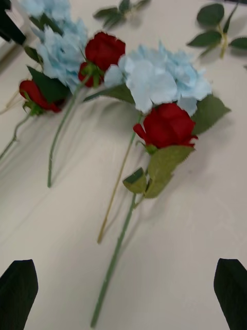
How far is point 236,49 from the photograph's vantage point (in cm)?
33.7

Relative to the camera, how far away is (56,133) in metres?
0.40

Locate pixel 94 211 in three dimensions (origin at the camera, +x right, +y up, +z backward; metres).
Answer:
(-0.042, -0.073, -0.323)

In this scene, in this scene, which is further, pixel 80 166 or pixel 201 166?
pixel 80 166

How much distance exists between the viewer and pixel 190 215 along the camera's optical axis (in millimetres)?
272

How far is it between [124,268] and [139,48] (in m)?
0.32

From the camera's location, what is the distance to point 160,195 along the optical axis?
296 millimetres

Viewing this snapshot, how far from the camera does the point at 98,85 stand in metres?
0.42

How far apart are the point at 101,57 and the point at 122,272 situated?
0.36 m

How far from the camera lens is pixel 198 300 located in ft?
0.77

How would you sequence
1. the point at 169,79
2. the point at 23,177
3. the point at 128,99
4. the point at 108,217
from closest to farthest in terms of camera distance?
the point at 169,79 < the point at 108,217 < the point at 128,99 < the point at 23,177

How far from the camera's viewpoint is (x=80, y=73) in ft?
1.32

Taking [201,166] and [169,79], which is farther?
[201,166]

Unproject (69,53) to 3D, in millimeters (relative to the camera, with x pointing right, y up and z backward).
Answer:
(-101, 221, -395)

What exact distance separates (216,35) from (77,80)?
10.56 inches

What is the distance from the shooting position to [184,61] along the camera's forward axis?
0.867 feet

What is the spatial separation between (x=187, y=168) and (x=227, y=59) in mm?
204

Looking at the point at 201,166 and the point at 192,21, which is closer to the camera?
the point at 201,166

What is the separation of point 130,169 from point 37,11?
413 millimetres

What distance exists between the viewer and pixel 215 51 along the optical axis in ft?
1.15

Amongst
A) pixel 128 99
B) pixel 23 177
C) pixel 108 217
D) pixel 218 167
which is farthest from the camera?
pixel 23 177

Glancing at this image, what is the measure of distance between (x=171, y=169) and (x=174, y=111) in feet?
0.25

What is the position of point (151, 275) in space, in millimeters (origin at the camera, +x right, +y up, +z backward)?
(40, -143, -262)
